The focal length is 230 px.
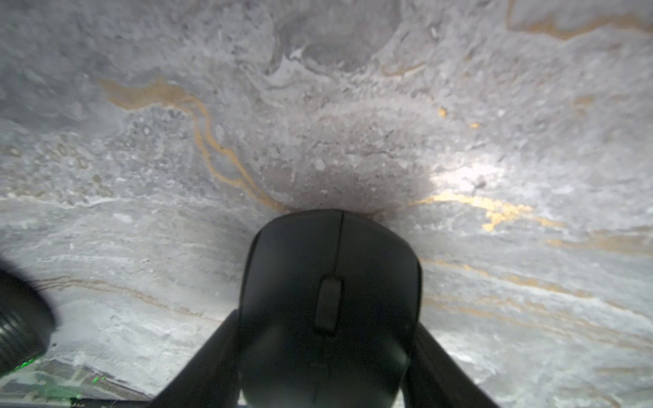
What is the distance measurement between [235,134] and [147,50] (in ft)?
0.103

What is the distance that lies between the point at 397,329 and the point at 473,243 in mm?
38

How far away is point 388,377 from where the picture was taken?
0.072m

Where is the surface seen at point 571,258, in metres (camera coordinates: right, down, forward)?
(0.084, 0.020, 0.076)

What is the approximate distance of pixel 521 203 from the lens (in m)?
0.071

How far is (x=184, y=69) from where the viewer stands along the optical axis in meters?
0.066

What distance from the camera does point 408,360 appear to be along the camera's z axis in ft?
0.241

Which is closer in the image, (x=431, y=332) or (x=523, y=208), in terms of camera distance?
(x=523, y=208)

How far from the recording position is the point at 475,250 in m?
0.080

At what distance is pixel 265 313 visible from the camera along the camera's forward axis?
73mm

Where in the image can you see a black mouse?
[328,301]

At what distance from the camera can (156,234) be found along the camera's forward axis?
0.093m

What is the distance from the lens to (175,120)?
0.073 metres

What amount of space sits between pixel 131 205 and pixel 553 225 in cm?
14.9

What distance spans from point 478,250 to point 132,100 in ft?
0.404

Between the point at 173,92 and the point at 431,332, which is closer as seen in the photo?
the point at 173,92

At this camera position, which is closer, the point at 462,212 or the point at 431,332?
the point at 462,212

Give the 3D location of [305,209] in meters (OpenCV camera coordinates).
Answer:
(-0.006, 0.005, 0.081)
